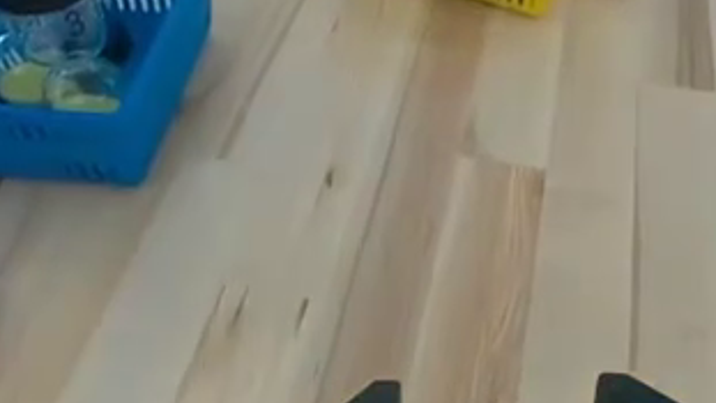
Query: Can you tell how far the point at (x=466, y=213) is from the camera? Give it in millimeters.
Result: 349 mm
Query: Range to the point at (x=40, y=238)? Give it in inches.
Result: 13.8 in
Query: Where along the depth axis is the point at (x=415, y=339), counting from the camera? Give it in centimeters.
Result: 30.5 cm
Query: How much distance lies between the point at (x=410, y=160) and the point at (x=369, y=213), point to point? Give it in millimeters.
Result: 40 mm
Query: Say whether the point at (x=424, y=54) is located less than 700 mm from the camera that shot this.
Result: yep
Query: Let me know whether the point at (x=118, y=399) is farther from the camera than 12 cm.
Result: yep
